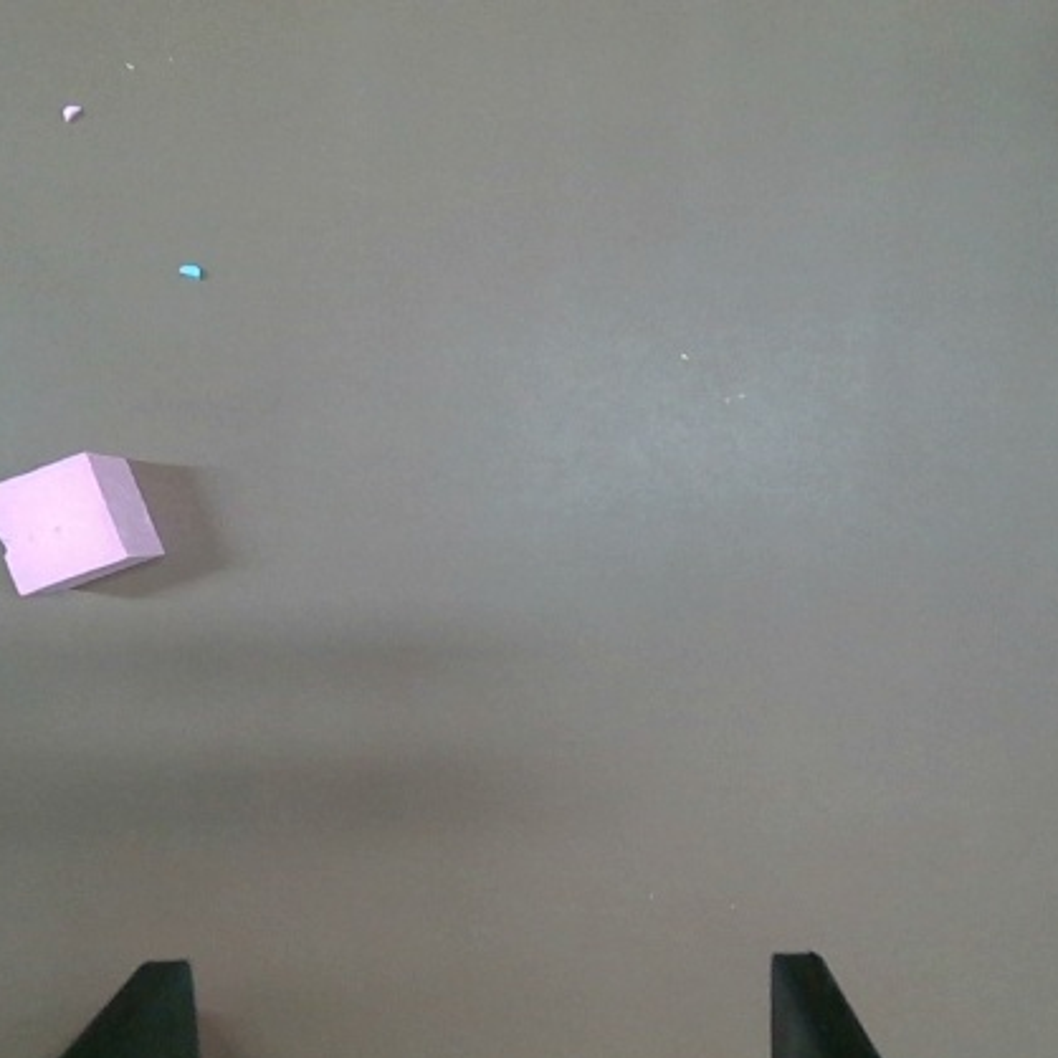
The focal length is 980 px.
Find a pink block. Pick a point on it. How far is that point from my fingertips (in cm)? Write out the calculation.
Where the fingertips would meet: at (485, 968), depth ≈ 16.4 cm
Pink block: at (74, 525), depth ≈ 51.3 cm
Forward = object depth - fingertip depth = 51.3 - 16.4 = 34.9 cm
Right of the fingertips ≈ -23.9 cm
Down from the fingertips ≈ -10.5 cm
Distance = √(forward² + right² + down²) = √(34.9² + (-23.9)² + (-10.5)²) = 43.6 cm
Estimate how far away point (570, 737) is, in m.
0.59
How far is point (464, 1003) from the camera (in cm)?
60.9
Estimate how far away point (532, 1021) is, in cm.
61.1
